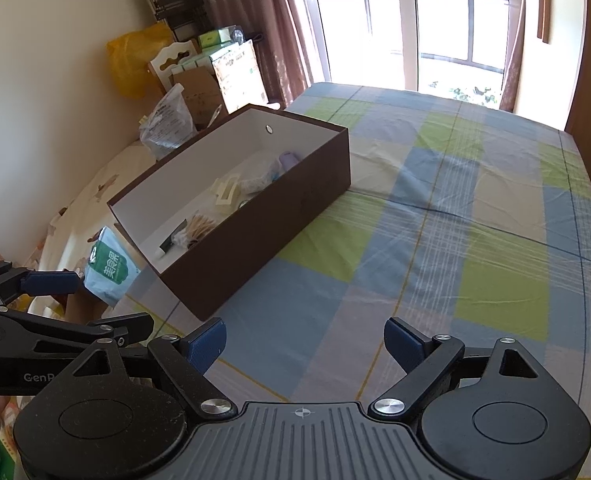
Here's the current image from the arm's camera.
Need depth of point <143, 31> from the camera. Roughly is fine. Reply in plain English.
Relative to the camera, point <143, 31> sits at a depth of 46 in.
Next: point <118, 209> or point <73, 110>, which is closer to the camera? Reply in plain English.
The nearer to the camera, of point <118, 209> and point <73, 110>, is point <118, 209>.
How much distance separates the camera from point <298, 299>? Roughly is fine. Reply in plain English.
In this image, the depth of point <298, 299> is roughly 15 in.
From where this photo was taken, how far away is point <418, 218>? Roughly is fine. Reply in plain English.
Relative to the camera, point <418, 218> sits at a depth of 17 in.
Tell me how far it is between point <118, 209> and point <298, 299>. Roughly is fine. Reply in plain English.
Measured point to point, point <118, 209> and point <298, 299> are 14 in apart.
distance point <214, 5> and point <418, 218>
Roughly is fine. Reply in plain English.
The 3D distance between point <214, 5> and point <418, 218> comes to 81 in.
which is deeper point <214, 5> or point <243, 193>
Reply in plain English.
Of the two, point <214, 5> and point <243, 193>, the farther is point <214, 5>.
